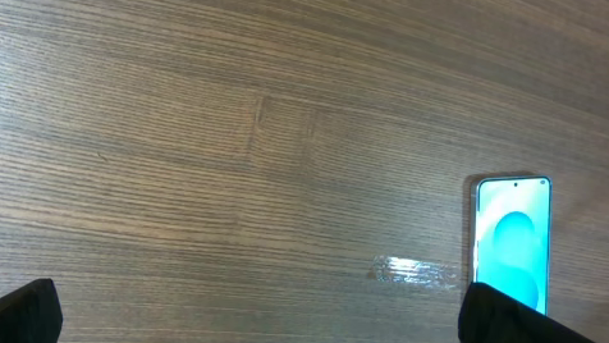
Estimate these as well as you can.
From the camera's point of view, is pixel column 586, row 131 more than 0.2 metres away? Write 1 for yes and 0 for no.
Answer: 1
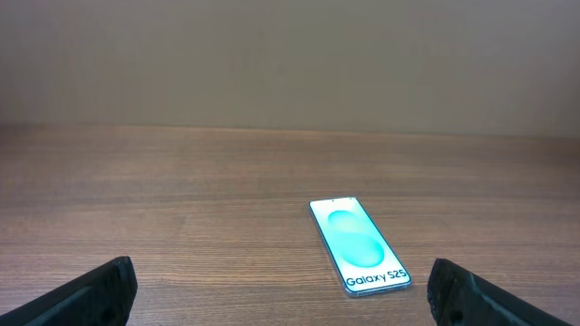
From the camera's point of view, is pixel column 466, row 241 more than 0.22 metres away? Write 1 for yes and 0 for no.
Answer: 1
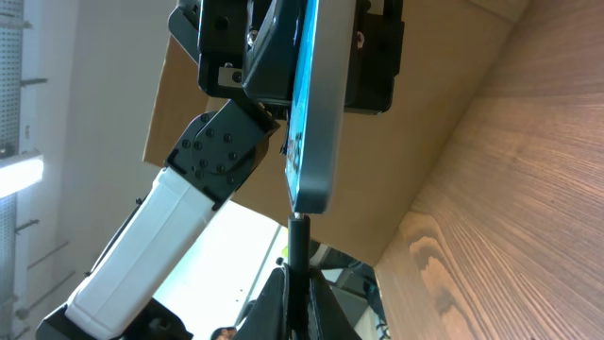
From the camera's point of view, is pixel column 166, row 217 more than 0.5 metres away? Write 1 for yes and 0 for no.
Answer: 0
